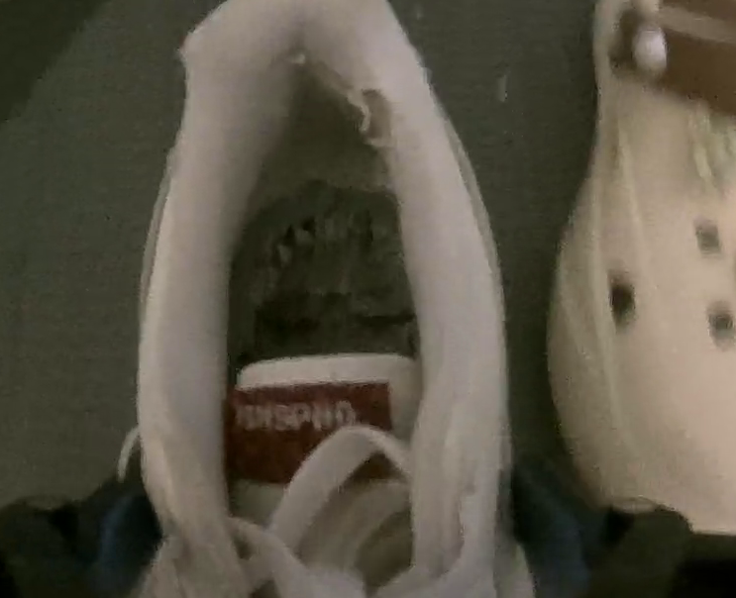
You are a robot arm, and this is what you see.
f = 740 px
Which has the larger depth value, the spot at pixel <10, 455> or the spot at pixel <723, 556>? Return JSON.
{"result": "spot at pixel <10, 455>"}
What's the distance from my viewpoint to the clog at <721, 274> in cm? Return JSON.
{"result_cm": 18.9}
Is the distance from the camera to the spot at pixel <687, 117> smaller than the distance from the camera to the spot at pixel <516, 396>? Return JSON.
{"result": true}
